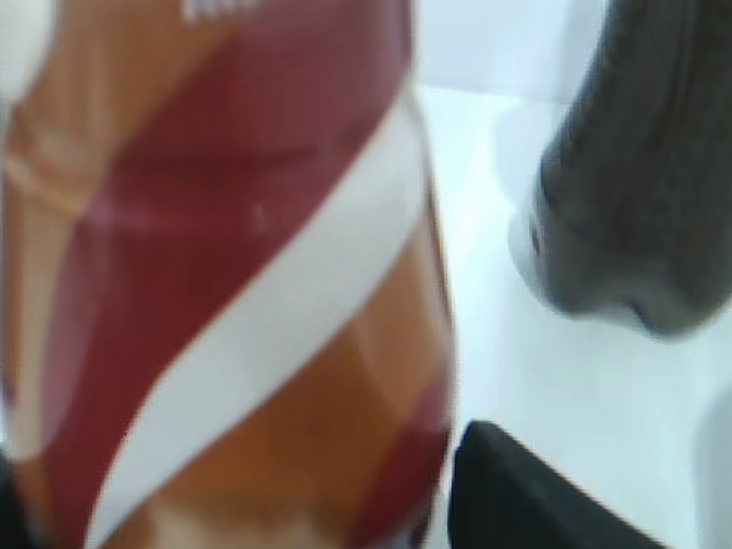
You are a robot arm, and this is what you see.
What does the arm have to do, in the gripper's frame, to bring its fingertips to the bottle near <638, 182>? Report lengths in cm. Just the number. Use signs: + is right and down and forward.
8.4, -3.6, 5.7

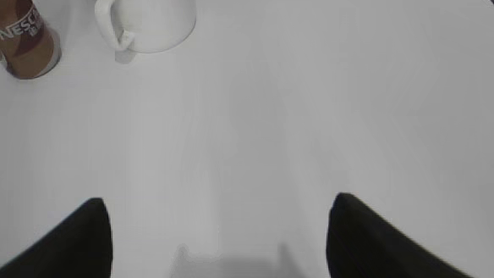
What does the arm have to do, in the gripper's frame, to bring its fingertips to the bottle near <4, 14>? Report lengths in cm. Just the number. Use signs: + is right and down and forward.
-17.8, -2.4, 27.1

